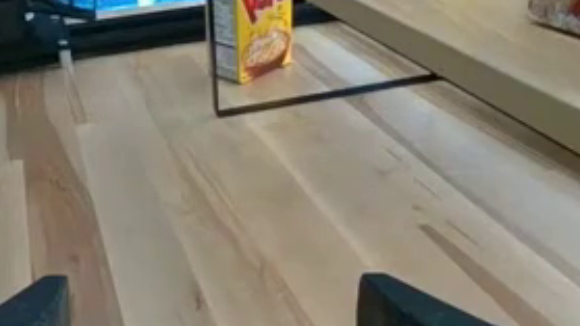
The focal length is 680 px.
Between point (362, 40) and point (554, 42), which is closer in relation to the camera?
point (554, 42)

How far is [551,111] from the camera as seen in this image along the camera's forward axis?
0.660 feet

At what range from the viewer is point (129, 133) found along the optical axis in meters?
0.53

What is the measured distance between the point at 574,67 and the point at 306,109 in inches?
14.06

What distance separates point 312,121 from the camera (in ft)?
1.79

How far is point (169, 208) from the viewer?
42.9cm

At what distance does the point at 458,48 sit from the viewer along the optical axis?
238mm

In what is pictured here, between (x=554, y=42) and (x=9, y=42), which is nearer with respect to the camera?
(x=554, y=42)

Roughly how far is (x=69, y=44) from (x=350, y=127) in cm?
33.3

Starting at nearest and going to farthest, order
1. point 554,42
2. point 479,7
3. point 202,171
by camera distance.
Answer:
point 554,42 → point 479,7 → point 202,171

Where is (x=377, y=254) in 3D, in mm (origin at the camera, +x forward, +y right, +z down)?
(389, 46, 51)

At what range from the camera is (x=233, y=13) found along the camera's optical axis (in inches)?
22.61

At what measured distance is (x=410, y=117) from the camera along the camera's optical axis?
1.817ft

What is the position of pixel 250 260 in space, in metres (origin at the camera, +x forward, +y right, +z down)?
(0.380, -0.023, 0.055)

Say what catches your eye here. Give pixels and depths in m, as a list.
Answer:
- shelf (520, 40): 0.242 m

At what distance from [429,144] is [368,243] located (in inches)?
5.51

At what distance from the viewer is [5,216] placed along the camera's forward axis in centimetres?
41.5

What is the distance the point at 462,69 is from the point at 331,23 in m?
0.56
